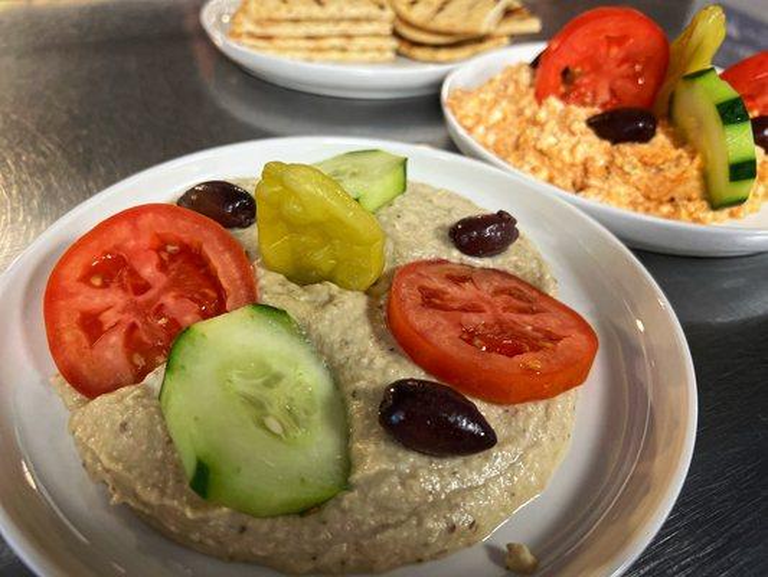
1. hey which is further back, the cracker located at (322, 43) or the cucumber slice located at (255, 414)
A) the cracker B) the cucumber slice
A
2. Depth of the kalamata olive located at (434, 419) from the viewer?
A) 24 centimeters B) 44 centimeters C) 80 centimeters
A
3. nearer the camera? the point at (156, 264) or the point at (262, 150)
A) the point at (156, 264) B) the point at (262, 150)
A
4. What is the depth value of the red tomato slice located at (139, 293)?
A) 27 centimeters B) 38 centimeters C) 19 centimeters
A
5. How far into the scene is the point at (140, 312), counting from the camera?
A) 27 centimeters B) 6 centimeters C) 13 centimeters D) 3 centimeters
A
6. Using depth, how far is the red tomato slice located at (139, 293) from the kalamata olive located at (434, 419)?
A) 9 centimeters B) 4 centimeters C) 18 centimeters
A
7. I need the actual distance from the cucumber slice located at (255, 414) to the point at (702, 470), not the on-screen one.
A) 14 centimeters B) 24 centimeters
A
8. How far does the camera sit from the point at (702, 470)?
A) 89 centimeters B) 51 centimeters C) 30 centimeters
C
